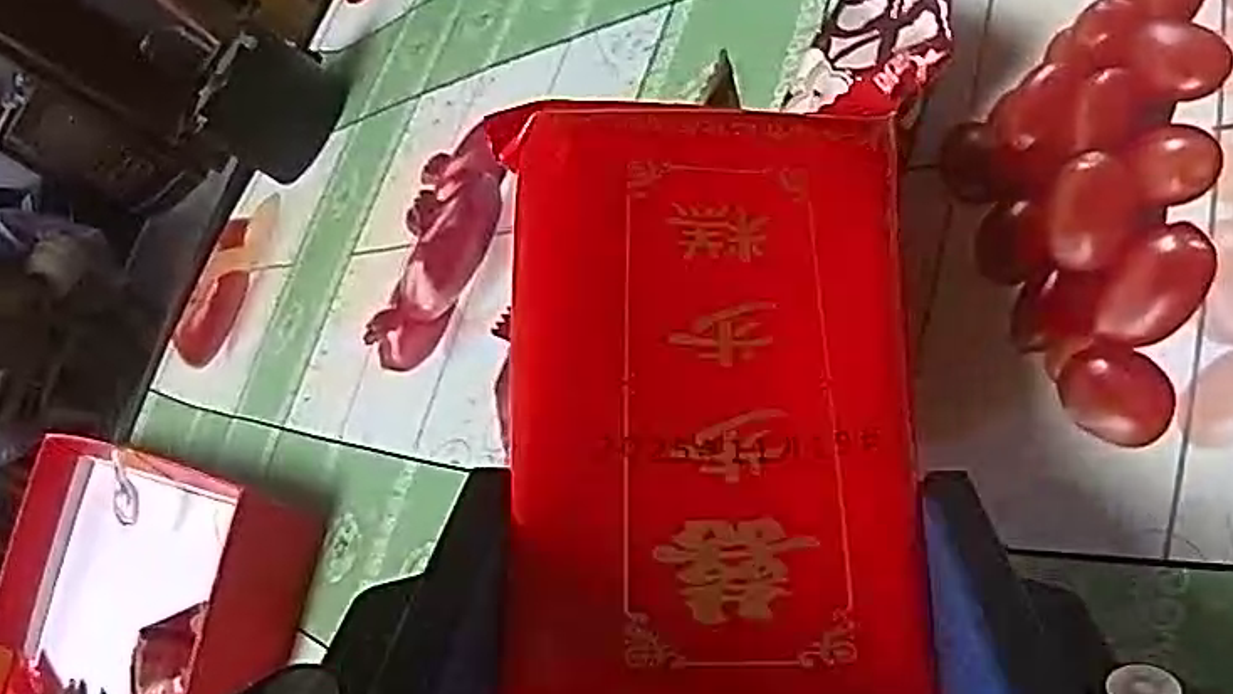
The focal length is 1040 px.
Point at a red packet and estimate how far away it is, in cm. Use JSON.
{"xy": [718, 578], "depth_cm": 10.9}
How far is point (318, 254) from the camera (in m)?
0.38
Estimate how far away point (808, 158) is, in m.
0.14
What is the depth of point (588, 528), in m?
0.11
